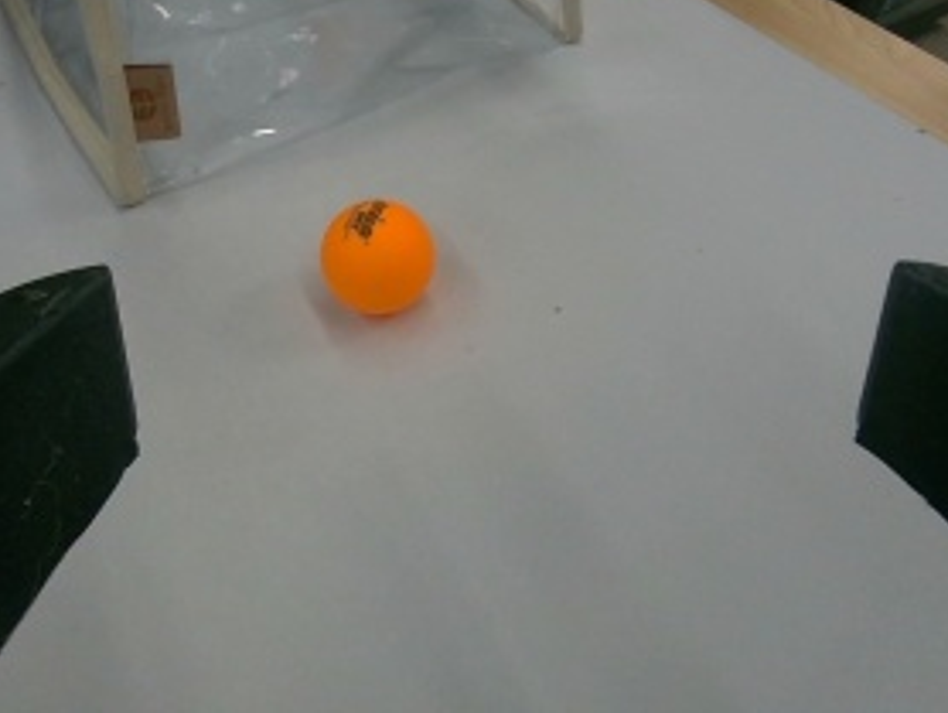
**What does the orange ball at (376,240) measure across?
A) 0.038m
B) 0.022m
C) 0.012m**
A) 0.038m

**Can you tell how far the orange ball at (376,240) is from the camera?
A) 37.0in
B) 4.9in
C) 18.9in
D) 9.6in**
D) 9.6in

